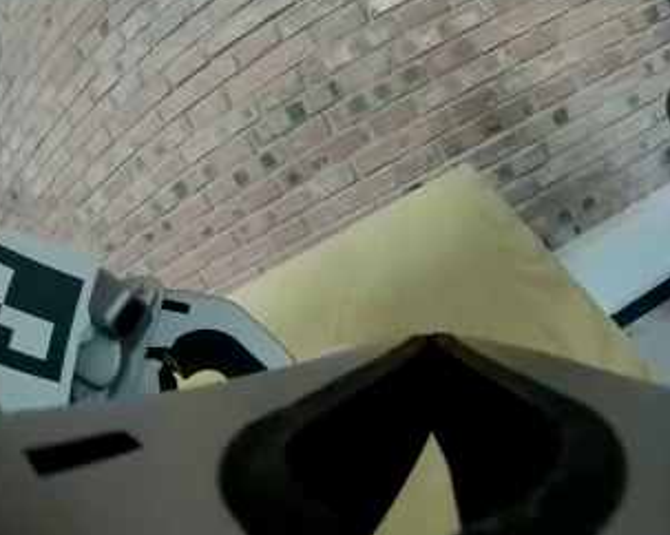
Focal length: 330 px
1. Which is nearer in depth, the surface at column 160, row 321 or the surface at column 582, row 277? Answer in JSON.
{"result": "surface at column 160, row 321"}
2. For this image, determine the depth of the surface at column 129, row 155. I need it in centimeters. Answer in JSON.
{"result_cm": 85.8}
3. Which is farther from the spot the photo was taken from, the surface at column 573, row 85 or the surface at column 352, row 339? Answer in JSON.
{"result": "surface at column 573, row 85"}
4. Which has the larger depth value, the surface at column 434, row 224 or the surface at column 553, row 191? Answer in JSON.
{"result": "surface at column 553, row 191"}
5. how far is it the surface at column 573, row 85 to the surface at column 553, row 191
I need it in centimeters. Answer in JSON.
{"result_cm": 26.6}
